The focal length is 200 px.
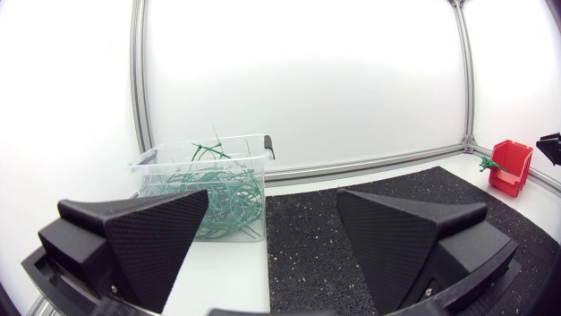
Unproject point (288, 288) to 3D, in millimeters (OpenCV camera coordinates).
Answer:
(13, 186, 244)

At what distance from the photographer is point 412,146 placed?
671mm

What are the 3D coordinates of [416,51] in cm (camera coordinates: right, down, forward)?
(52.3, -38.6, 56.0)

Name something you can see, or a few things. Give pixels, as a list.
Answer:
- clear plastic bin [155,166]

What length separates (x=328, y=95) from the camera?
588mm

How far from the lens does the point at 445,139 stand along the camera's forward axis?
2.240ft

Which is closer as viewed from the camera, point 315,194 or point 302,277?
point 302,277

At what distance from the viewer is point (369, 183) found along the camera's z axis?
528 millimetres

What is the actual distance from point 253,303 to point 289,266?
0.083 metres

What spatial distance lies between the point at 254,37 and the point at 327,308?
644 mm

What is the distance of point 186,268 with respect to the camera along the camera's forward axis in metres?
0.290

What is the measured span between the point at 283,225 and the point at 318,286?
0.552 ft

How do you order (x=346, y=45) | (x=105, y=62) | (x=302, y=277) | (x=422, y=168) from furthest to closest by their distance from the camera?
(x=422, y=168) → (x=346, y=45) → (x=105, y=62) → (x=302, y=277)

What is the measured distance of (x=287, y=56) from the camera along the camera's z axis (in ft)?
1.777

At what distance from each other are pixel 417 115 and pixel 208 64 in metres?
0.758

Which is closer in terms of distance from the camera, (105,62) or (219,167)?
(219,167)

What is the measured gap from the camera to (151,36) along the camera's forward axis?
1.542 feet

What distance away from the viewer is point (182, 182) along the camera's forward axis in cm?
30.5
